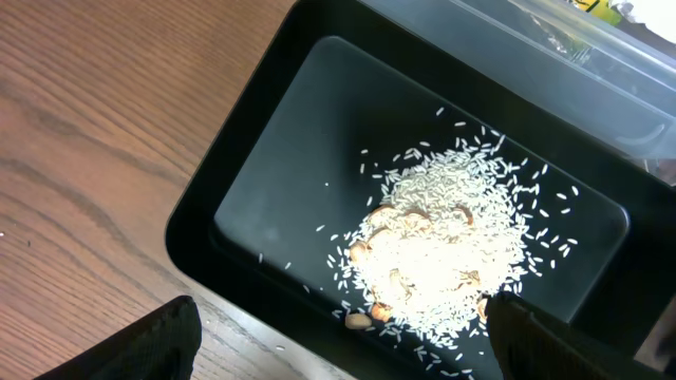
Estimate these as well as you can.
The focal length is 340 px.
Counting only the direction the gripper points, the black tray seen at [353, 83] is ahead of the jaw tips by 17 centimetres.
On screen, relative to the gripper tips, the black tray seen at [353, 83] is higher.
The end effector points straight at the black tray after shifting 1 centimetre right and 4 centimetres up.
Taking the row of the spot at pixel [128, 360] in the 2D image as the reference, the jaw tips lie above it.
